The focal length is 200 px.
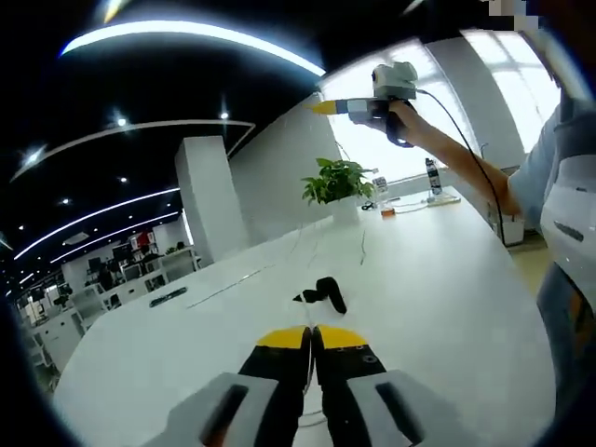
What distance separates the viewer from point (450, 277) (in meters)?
0.194

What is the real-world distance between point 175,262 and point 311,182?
162.8cm

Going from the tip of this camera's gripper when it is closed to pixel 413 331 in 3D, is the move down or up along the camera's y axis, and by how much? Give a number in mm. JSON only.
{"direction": "down", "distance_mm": 36}

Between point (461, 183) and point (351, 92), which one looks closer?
point (461, 183)

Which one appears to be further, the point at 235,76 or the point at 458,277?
the point at 235,76

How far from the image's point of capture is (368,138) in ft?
6.747

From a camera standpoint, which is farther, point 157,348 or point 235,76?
point 235,76

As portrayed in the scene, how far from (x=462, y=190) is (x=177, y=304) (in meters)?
2.337

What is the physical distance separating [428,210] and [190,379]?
819 mm

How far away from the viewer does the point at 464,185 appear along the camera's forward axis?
1505 mm

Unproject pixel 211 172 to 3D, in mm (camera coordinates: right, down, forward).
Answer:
(-1382, -891, 2518)

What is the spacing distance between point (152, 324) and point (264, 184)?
10.139ft

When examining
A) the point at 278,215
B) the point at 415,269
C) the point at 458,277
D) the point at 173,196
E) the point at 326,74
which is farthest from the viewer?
the point at 173,196

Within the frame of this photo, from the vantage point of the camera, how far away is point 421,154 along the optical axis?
1.748 metres

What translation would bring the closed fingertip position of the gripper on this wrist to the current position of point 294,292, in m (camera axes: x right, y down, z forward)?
(-0.018, 0.047, 0.193)

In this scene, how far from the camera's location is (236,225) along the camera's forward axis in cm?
266.2

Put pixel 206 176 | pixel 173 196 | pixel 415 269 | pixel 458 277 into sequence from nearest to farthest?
pixel 458 277
pixel 415 269
pixel 206 176
pixel 173 196

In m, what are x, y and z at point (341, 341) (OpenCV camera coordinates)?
(0.017, 0.054, 0.087)

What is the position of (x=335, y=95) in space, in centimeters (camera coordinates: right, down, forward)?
(37.6, -182.2, 209.6)

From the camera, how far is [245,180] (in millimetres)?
3445

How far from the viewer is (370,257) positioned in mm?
383

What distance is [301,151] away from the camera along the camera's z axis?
259.1 centimetres

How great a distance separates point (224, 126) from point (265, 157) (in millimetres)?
916

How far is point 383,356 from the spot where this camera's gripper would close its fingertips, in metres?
0.080

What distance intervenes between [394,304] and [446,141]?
0.905 feet

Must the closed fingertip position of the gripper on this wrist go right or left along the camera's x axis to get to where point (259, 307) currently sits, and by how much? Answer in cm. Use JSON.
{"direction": "left", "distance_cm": 7.3}

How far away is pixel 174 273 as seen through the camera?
1645mm
